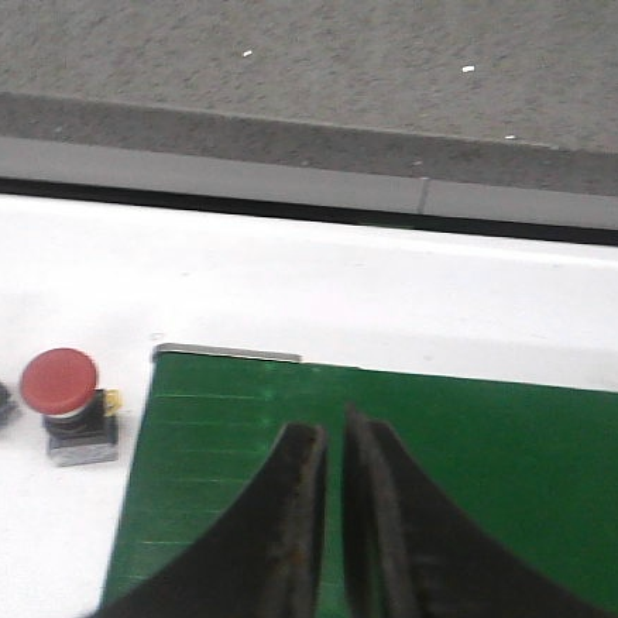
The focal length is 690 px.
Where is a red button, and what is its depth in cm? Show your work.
Location: (58, 381)
Edge pixels: (21, 381), (96, 381)
Size in the image = 96 - 21 = 75 px
True size ≈ 3.6 cm
Depth = focal length · true size / size in the image = 690 · 3.6 / 75 = 33.1 cm
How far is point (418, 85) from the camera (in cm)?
49.0
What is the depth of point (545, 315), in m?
0.495
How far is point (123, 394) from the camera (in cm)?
43.0
